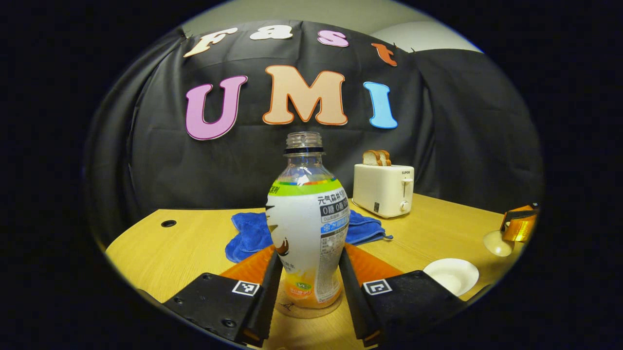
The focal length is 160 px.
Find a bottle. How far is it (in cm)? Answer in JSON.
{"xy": [308, 210], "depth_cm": 8.1}
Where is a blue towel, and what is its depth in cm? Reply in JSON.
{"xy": [251, 239], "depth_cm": 26.1}
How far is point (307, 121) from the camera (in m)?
0.549
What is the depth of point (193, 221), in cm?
35.5
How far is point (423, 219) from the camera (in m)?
0.348
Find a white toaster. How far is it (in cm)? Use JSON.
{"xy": [383, 183], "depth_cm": 37.7}
